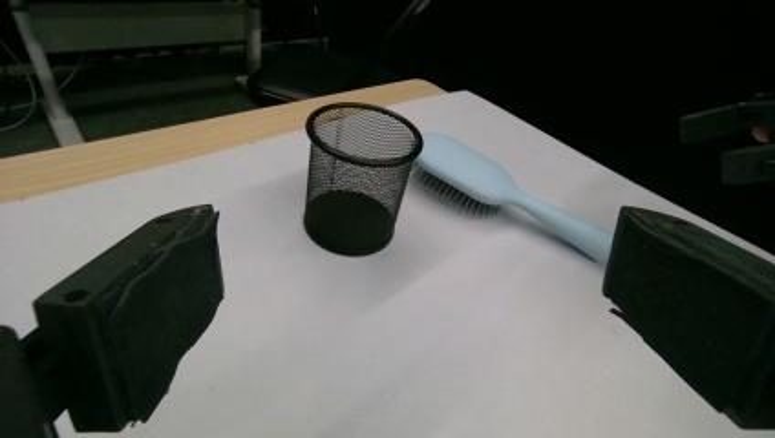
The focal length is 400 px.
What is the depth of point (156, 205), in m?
0.339
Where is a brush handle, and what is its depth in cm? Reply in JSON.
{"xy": [582, 234], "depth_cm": 38.2}
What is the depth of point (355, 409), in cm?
24.4
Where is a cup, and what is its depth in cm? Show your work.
Position in the image: (366, 141)
Endpoints: (361, 255), (364, 105)
Apparent size = sqrt((364 - 361)^2 + (255 - 105)^2) = 150 px
True size ≈ 12.7 cm
Distance = focal length * true size / apparent size = 400 * 12.7 / 150 = 33.9 cm
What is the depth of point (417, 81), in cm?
71.2
